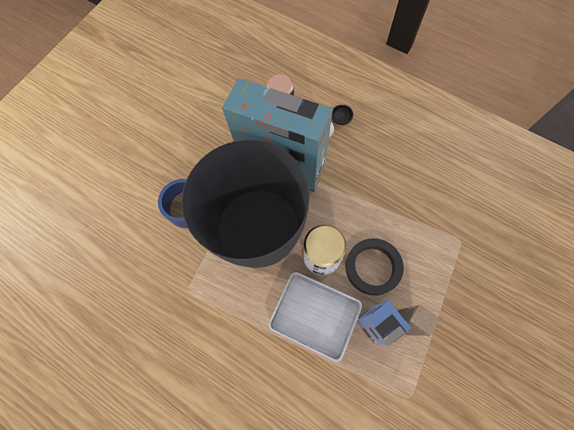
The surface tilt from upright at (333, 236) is 90°.
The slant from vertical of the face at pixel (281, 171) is 6°.
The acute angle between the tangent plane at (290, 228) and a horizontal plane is 0°.
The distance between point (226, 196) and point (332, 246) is 25.3 cm.
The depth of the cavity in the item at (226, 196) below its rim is 18.0 cm.
